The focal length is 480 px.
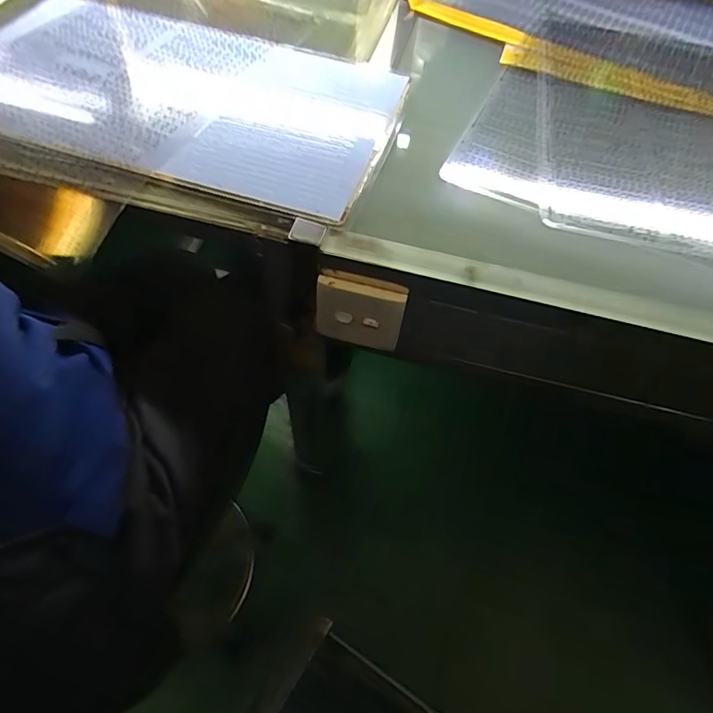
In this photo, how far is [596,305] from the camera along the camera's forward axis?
1.339 ft

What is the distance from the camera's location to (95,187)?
0.46 m

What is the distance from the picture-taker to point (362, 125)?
92.1 cm

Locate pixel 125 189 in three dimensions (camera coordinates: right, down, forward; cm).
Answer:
(-22.1, -16.0, 45.6)

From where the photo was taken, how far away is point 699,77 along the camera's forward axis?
1.952ft

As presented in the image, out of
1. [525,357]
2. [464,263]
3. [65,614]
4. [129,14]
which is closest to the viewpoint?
[65,614]

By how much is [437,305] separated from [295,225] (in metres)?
0.15

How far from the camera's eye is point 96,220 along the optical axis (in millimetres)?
477

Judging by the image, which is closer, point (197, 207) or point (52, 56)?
point (197, 207)

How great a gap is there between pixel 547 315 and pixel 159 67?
0.55m

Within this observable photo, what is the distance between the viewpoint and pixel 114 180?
1.510ft

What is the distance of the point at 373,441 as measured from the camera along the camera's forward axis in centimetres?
134.8

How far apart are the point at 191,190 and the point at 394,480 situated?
39.43 inches

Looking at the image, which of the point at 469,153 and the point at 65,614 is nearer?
the point at 65,614

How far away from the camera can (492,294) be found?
417 mm

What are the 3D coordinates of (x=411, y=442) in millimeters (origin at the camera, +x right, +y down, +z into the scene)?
(151, 236, 1317)

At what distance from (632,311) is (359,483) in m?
1.02

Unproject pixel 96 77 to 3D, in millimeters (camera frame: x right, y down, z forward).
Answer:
(-303, -326, 556)

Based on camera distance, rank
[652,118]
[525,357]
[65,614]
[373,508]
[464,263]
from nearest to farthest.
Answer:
[65,614], [464,263], [525,357], [652,118], [373,508]

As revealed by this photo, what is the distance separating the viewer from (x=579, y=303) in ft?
1.34

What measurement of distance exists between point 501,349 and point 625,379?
12.4 centimetres

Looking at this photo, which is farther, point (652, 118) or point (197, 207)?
point (652, 118)

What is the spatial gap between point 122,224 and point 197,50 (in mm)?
280
